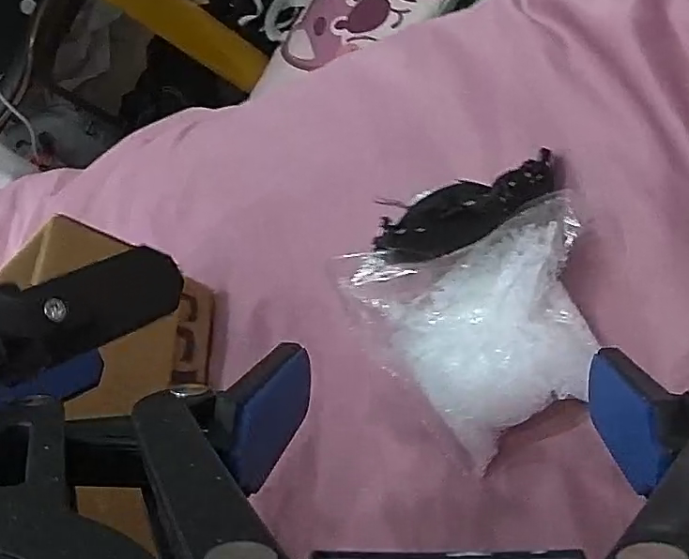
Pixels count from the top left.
**Question:** Find the depth of the spot at 138,36.
A. 71.3 centimetres
B. 152.2 centimetres
C. 325.1 centimetres
**Answer:** B.

**Question:** What distance is the spot at 522,129 from the camera at?
A. 112.1 centimetres
B. 24.5 centimetres
C. 67.5 centimetres
D. 40.7 centimetres
**Answer:** B.

**Question:** For the log: distance between the spot at 138,36 and the spot at 76,1?
A. 39.3 centimetres
B. 19.0 centimetres
C. 81.4 centimetres
**Answer:** B.

**Question:** At what distance from the camera does the spot at 670,200 appear?
A. 19.3 centimetres
B. 9.1 centimetres
**Answer:** A.

**Question:** please estimate depth for the spot at 132,359
A. 14.8 centimetres
B. 30.8 centimetres
**Answer:** B.

